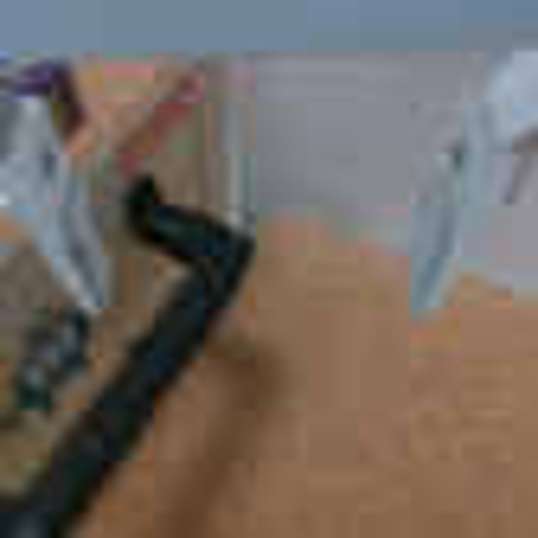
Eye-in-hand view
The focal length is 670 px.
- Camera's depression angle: 53 degrees
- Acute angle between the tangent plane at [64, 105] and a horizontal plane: 89 degrees
